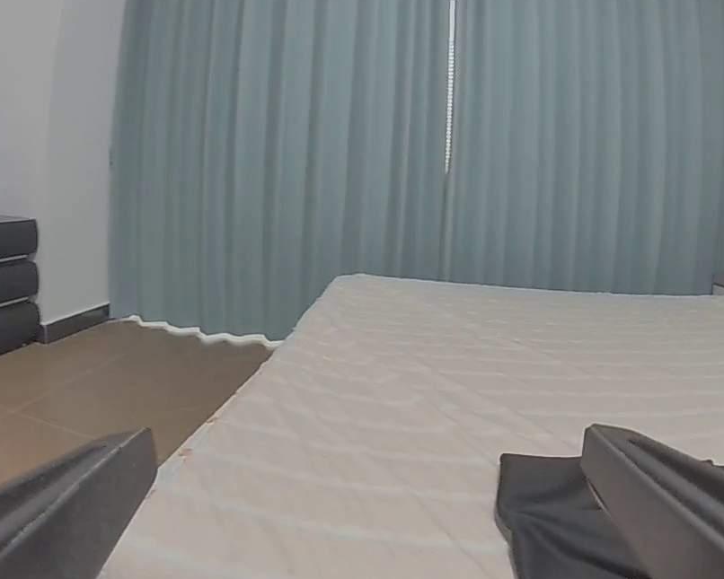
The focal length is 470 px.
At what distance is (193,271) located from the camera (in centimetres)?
216.4

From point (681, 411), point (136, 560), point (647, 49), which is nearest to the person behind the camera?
point (136, 560)

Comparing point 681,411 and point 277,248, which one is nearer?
point 681,411

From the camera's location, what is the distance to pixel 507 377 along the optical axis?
838 mm

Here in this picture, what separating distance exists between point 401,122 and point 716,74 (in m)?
1.485

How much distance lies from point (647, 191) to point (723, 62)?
0.737 m

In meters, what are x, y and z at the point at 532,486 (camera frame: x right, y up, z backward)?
(0.183, -0.219, -0.484)

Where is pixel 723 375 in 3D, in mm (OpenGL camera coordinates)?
(735, -203, -815)

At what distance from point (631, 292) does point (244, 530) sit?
6.436 feet

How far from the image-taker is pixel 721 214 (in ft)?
5.847

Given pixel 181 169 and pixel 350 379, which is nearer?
pixel 350 379

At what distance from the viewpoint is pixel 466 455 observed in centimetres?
58.0

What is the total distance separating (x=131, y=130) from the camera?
6.776ft

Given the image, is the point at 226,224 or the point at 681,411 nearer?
the point at 681,411

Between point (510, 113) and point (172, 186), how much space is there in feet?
5.212

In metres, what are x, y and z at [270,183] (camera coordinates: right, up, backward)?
(-0.411, 0.467, -2.026)

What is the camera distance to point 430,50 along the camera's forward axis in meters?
1.811

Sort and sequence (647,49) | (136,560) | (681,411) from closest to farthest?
(136,560) → (681,411) → (647,49)

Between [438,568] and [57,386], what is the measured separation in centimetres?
156.5

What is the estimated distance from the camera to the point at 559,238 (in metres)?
1.896

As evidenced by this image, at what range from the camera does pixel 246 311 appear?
2.167m

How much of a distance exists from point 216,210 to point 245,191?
0.169 meters

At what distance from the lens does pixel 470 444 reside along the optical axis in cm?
60.3
